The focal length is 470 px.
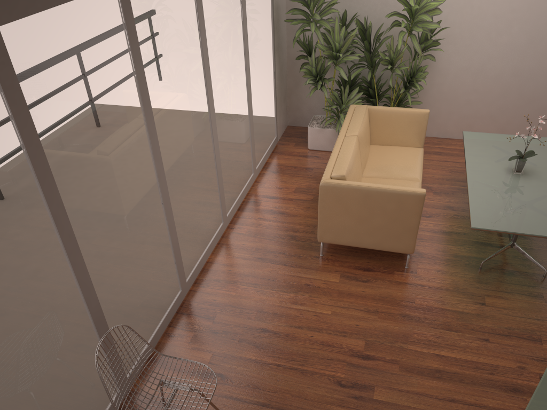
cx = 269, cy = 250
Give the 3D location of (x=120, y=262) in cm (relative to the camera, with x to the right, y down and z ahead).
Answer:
(-95, 8, 300)

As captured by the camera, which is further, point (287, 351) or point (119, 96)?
point (287, 351)

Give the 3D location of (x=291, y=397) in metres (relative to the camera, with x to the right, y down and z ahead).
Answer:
(0.15, 1.01, 3.25)

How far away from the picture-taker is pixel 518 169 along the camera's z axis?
438 centimetres

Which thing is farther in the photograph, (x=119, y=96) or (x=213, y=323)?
(x=213, y=323)

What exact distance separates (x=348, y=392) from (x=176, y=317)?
1.52 metres

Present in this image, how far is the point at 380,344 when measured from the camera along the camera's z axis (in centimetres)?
359

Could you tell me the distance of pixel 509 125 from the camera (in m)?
6.00

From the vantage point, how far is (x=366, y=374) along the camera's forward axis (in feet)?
11.1

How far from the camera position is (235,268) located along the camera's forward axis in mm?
4356

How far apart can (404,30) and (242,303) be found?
3.98 metres

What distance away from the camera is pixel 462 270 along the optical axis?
4.21 metres

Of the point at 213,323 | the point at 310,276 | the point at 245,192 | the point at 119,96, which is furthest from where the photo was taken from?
the point at 245,192

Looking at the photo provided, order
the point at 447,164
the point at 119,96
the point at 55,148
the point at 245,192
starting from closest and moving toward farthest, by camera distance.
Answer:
the point at 55,148
the point at 119,96
the point at 245,192
the point at 447,164

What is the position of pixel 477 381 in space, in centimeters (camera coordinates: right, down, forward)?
(145, 91, 330)

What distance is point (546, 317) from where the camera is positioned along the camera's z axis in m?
3.74

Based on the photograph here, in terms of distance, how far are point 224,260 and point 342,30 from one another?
2.91 meters

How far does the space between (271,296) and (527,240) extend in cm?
255

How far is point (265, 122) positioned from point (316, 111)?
1197 mm

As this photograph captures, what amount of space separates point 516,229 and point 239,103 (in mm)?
2781

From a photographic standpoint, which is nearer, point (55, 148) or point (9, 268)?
point (9, 268)

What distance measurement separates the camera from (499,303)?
3877 mm

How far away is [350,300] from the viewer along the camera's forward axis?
3968 mm
